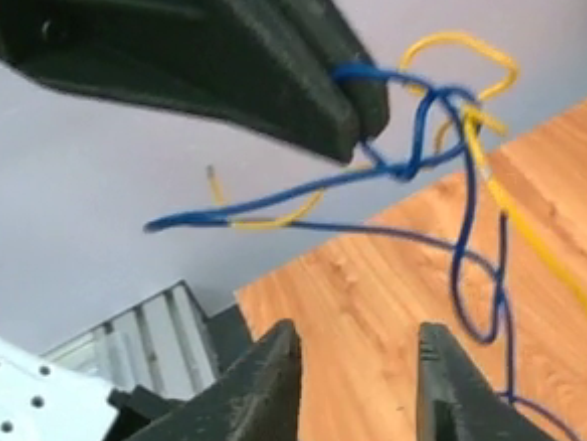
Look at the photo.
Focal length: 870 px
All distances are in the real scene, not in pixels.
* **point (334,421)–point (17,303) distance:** 31.6 cm
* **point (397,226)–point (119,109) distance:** 24.6 cm
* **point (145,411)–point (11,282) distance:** 34.2 cm
